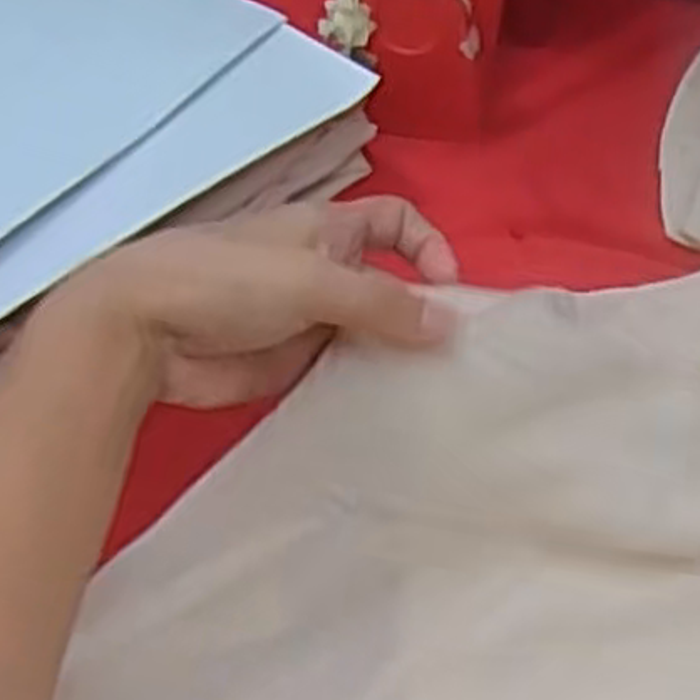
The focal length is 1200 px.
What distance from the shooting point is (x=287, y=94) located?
0.55 m

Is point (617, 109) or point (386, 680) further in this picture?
point (617, 109)

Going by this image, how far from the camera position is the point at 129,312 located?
1.244 ft

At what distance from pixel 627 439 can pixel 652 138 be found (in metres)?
0.20

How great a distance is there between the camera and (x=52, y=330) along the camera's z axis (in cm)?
36.2

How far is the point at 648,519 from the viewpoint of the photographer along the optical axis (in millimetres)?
453

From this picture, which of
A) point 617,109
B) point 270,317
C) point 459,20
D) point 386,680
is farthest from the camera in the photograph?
point 617,109

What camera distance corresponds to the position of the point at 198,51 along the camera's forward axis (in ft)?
1.91

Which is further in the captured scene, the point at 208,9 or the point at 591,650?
the point at 208,9

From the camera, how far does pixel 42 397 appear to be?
35.2cm

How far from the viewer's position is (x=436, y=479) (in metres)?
0.44

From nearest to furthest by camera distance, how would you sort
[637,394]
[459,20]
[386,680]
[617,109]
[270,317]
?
1. [270,317]
2. [386,680]
3. [637,394]
4. [459,20]
5. [617,109]

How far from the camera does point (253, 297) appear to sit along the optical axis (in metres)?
0.39

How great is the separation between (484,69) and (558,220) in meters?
0.09

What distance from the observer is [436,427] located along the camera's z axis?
17.01 inches

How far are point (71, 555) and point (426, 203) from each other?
0.29 meters

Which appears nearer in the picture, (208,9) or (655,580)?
(655,580)

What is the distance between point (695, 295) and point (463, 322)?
15.9cm

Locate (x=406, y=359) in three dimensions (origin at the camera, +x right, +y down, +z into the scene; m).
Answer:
(0.020, 0.003, 0.422)

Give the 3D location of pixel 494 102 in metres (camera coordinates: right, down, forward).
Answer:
(0.076, -0.130, 0.623)

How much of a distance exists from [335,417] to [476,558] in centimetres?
7.3

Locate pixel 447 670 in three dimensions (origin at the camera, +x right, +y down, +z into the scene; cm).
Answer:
(3.5, 11.3, 43.1)

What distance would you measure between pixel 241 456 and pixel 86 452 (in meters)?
0.08
